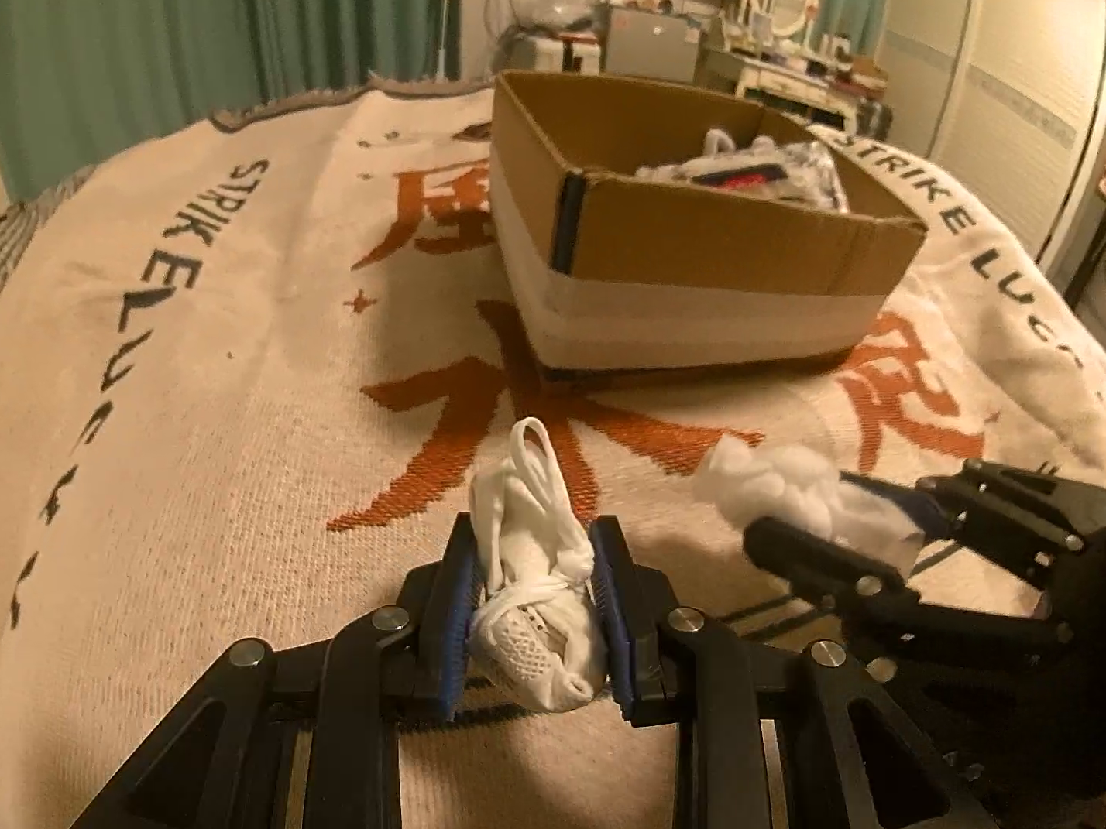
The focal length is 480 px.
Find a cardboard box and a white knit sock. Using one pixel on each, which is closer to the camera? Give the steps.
Cardboard box: at (626, 274), depth ≈ 16.8 cm
White knit sock: at (536, 638), depth ≈ 8.3 cm
Comparison: 8.3 < 16.8
Closer to the camera: white knit sock
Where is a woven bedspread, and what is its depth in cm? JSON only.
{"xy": [252, 365], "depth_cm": 21.1}
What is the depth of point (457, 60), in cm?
166.7
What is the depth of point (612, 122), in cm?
28.6
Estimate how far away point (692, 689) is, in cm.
6.3
